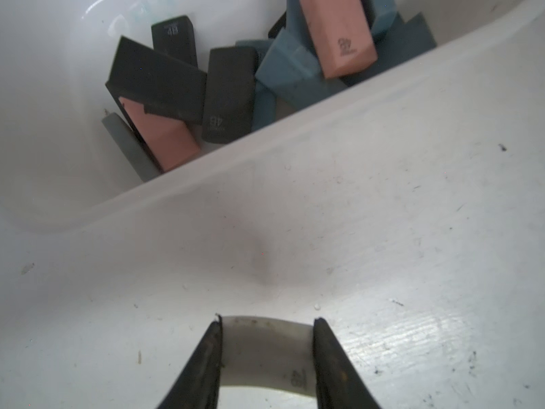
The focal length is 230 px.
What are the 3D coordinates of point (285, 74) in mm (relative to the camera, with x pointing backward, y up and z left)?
(-106, 57, -6)

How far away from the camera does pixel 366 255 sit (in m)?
0.135

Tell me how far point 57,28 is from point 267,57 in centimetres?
15.1

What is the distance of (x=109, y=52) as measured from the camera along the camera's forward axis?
154 millimetres

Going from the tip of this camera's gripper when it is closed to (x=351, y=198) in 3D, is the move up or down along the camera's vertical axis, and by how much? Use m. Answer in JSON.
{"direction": "up", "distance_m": 0.052}

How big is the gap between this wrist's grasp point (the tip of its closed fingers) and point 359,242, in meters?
0.072

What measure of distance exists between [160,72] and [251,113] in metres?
0.049

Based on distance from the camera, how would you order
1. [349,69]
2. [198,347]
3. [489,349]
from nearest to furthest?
[198,347], [349,69], [489,349]

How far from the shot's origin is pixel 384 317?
0.134m

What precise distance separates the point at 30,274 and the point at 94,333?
0.066 m

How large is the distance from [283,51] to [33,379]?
26.5cm

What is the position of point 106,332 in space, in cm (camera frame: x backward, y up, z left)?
(-15.7, -8.3, 11.5)

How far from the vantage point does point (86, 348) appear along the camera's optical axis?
0.159 metres

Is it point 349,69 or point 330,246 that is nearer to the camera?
point 349,69

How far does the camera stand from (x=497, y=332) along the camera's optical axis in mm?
127

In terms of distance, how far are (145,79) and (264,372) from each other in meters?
0.133

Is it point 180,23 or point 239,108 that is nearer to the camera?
point 239,108

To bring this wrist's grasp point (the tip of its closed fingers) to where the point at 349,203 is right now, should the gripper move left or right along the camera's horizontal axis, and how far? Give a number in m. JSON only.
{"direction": "right", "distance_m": 0.048}

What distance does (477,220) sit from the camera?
0.422 ft

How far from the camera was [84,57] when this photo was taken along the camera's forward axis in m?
0.154

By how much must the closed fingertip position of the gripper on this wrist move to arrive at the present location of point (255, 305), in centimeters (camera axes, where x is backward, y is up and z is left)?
(-4.7, -1.0, 0.7)

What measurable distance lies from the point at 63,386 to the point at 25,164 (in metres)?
0.153

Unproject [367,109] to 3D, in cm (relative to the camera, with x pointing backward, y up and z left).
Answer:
(-13.5, 5.2, -5.5)

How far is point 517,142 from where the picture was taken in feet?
0.414

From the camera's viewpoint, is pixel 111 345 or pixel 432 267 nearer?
pixel 432 267

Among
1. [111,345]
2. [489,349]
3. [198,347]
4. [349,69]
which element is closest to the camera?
[198,347]

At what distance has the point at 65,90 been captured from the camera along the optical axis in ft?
0.477
